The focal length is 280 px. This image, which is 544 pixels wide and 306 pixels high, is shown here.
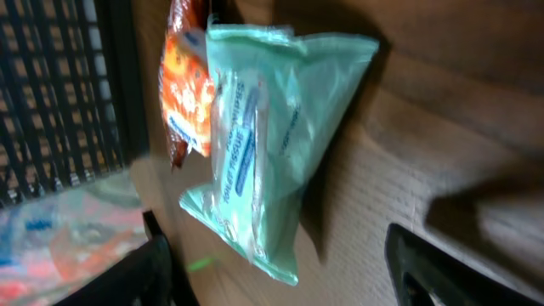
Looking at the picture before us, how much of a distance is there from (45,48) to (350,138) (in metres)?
0.41

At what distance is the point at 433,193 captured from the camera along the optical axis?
93 mm

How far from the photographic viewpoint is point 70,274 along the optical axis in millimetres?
984

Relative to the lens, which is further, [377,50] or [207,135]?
[207,135]

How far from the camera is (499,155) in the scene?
0.08 meters

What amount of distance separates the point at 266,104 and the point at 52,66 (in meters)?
0.39

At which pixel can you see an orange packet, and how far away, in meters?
[188,93], 0.170 meters

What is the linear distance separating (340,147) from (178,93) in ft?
0.36

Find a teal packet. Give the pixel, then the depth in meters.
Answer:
[272,145], 0.108 meters

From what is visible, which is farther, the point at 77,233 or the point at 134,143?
the point at 77,233

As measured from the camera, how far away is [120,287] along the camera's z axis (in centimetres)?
6.6

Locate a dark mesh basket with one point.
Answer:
[51,101]

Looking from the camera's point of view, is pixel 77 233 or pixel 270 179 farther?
pixel 77 233

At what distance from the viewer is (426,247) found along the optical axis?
74 millimetres

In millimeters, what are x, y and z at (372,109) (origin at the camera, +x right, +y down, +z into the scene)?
(40, -16, 105)

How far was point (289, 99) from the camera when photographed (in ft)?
0.34

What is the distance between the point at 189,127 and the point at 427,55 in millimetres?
145

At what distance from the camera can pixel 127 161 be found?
470mm

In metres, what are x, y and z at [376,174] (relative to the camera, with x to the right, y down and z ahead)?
(0.043, 0.009, 0.110)

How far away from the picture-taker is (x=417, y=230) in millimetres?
100
